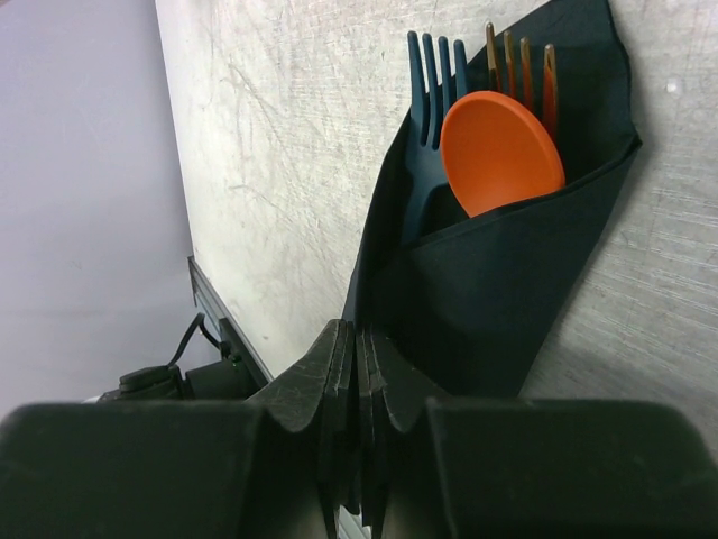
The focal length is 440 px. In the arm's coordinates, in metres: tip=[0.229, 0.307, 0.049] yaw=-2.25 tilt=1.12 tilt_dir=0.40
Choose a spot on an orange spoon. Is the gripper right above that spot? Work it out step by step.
Orange spoon: pixel (499, 156)
Going straight down, the gripper lands at: (446, 295)
Error right in the picture ≈ 0.033 m
Error up in the picture ≈ 0.058 m
Picture right, in the arm's axes = (cos(yaw), sin(yaw)) = (cos(-2.25), sin(-2.25)) = (-0.628, -0.778)
Picture up, in the arm's axes = (-sin(yaw), cos(yaw)) = (0.778, -0.628)
Move = error right · picture right + error up · picture up = 0.033 · (-0.628, -0.778) + 0.058 · (0.778, -0.628) = (0.024, -0.062) m
Target = tip + move = (0.229, 0.307) + (0.024, -0.062) = (0.253, 0.245) m
Distance to move = √(0.024² + (-0.062)²) = 0.066 m
Lined up (within 0.02 m)? 0.066 ≥ 0.02, so no
